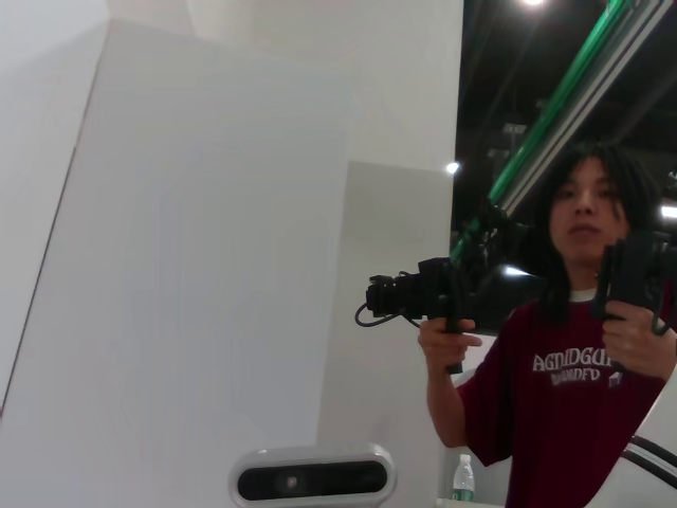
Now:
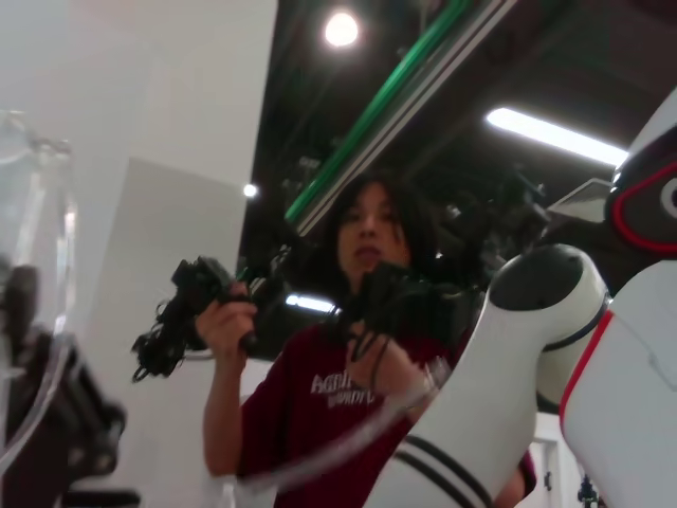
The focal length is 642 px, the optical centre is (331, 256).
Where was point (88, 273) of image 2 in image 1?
[324, 279]
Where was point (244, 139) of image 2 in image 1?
[445, 123]
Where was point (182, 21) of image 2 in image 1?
[376, 20]
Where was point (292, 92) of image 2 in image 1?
[490, 59]
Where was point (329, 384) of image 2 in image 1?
[550, 363]
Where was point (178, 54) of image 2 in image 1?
[375, 53]
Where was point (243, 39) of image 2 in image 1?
[435, 24]
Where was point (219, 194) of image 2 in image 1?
[425, 181]
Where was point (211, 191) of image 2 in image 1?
[417, 179]
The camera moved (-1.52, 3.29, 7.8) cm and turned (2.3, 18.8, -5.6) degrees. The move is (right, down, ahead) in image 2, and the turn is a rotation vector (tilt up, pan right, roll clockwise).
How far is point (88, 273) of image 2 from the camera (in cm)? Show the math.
Match in image 1: (324, 279)
Lens distortion: small
Without the rotation = (324, 279) rotated by (-2.3, -18.8, 5.6) degrees = (101, 296)
Shift in y = 296 - 273 = 23 px
Pixels from centre = 296 - 256 = 40 px
Depth = (focal length × move down - pixels from centre × move ahead) / shift = (642 × 3.29 - 40 × 7.8) / 23 = (2112.18 - 312) / 23 = 1800.18 / 23 = 78.3 cm
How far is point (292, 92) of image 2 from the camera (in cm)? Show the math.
Match in image 1: (490, 59)
Lens distortion: small
Without the rotation = (490, 59) rotated by (-2.3, -18.8, 5.6) degrees = (292, 98)
Shift in y = 98 - 92 = 6 px, too small to triangulate
Depth by eye ≈ 475.4 cm
